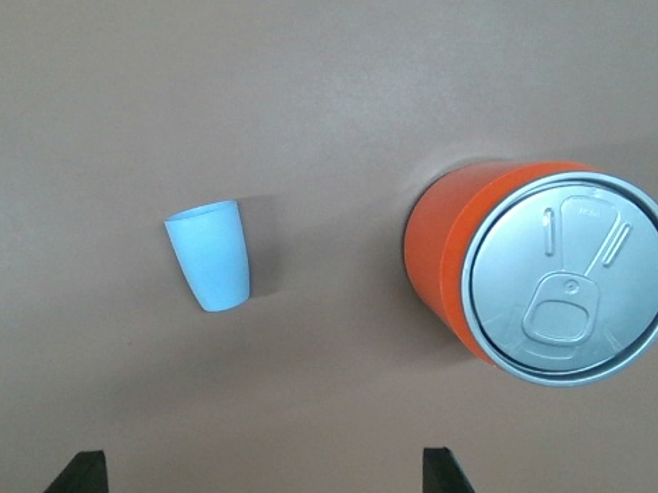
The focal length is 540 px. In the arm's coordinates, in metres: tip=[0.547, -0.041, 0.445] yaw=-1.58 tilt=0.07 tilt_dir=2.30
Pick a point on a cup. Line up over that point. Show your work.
Cup: pixel (209, 258)
Where the gripper would land: (306, 252)
Gap right in the image ≈ -0.097 m
Gap up in the image ≈ 0.003 m
Image right, in the arm's axes = (cos(yaw), sin(yaw)) = (cos(-1.58), sin(-1.58)) = (-0.009, -1.000)
Image up, in the arm's axes = (-sin(yaw), cos(yaw)) = (1.000, -0.009)
Move = gap right × image right + gap up × image up = -0.097 × (-0.009, -1.000) + 0.003 × (1.000, -0.009) = (0.004, 0.097) m
Target = tip + move = (0.547, -0.041) + (0.004, 0.097) = (0.551, 0.056) m
Length of the move = √(0.004² + 0.097²) = 0.097 m
Lined up before the move (within 0.02 m)? 0.097 ≥ 0.02, so no
